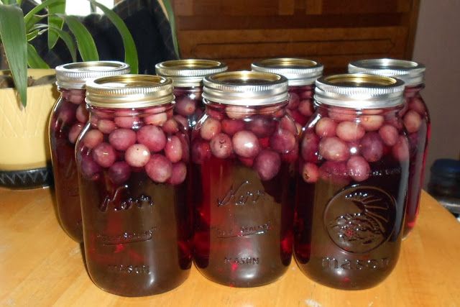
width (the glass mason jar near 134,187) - 86 mm
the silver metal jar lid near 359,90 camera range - 609 mm
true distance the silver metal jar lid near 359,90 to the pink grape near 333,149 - 52 mm
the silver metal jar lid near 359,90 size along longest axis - 71 mm
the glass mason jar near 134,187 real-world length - 179 mm
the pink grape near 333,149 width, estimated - 19 mm
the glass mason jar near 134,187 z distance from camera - 616 mm
